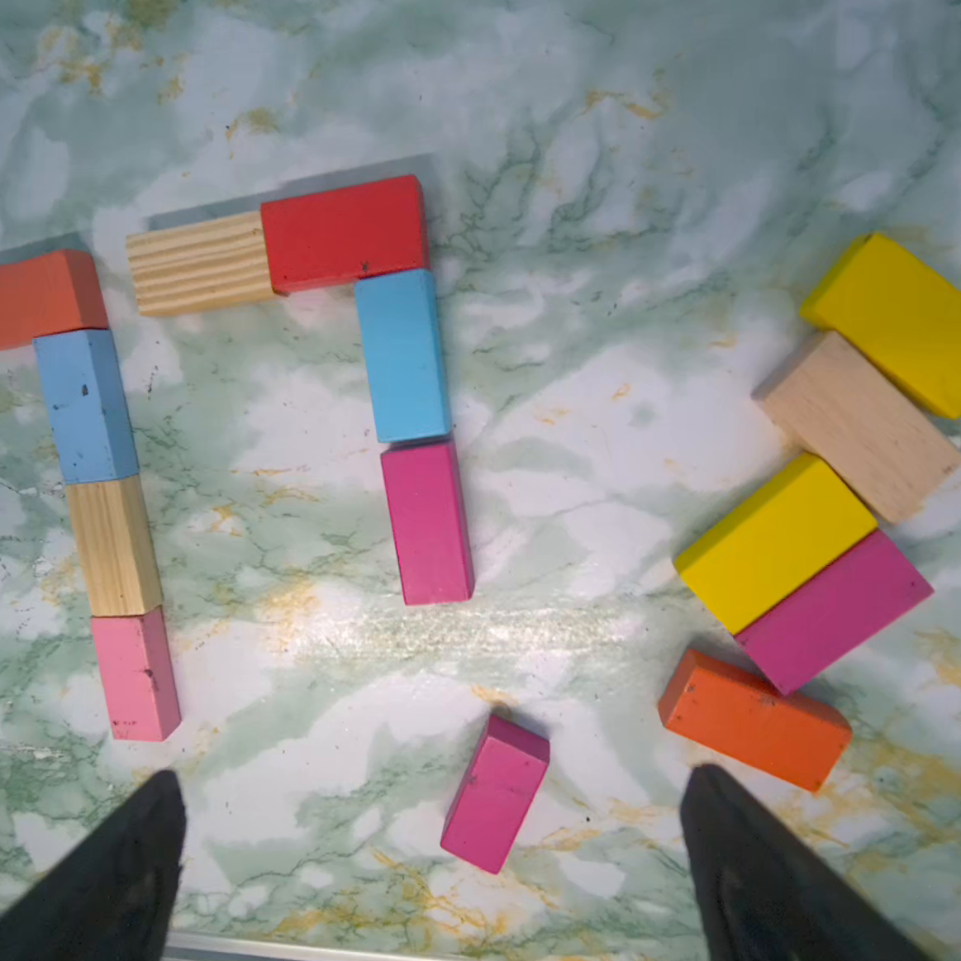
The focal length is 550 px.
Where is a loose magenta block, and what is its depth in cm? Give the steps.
Position in the image: (494, 795)
Endpoints: (464, 775), (531, 803)
Size in pixels = sqrt((531 - 464)^2 + (803 - 775)^2) = 73 px
Physical size ≈ 3.0 cm
Distance = focal length * physical size / size in pixels = 550 * 3.0 / 73 = 22.6 cm
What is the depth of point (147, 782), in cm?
8.5
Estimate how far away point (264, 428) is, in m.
0.241
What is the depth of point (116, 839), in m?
0.075
